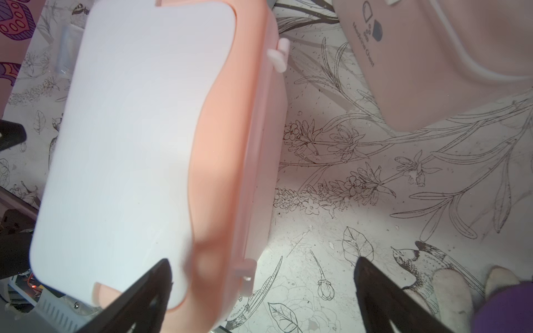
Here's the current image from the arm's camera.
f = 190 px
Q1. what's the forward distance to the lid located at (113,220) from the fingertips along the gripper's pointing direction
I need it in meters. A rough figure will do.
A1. Approx. 0.03m.

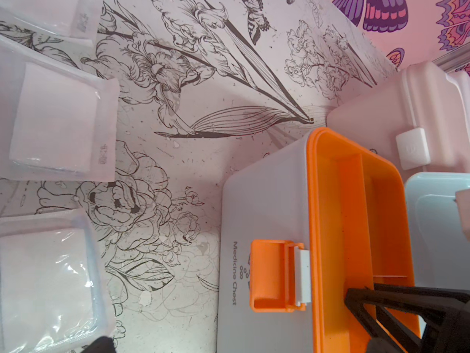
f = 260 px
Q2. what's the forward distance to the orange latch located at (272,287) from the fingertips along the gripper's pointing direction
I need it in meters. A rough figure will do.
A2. Approx. 0.07m.

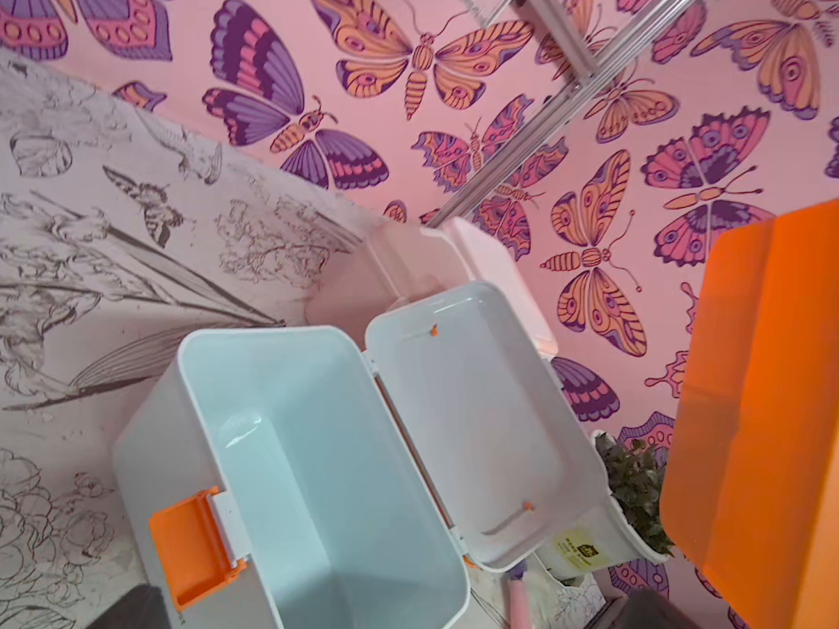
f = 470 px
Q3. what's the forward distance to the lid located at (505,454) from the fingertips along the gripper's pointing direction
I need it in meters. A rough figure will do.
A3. Approx. 0.28m.

